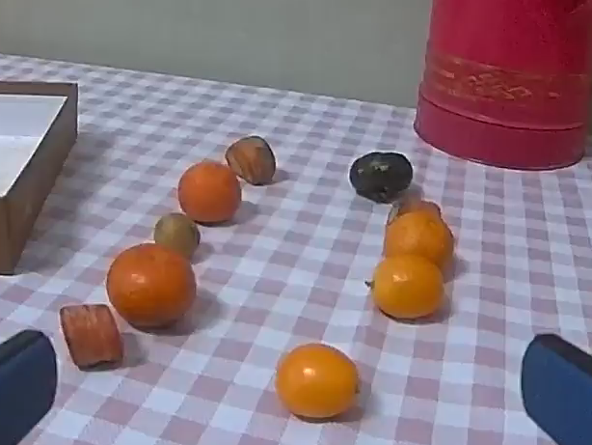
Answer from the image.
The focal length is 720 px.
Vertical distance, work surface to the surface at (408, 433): 0.0 cm
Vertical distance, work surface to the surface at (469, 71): 6.8 cm
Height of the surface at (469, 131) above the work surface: 2.1 cm
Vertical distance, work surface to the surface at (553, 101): 5.5 cm
